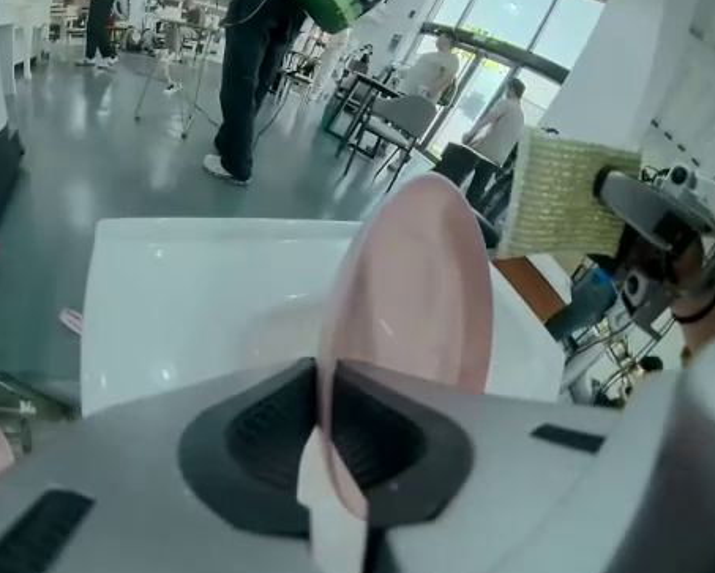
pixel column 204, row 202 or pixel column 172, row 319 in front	pixel column 172, row 319
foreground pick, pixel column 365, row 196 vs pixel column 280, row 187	pixel column 280, row 187
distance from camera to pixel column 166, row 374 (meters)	0.131
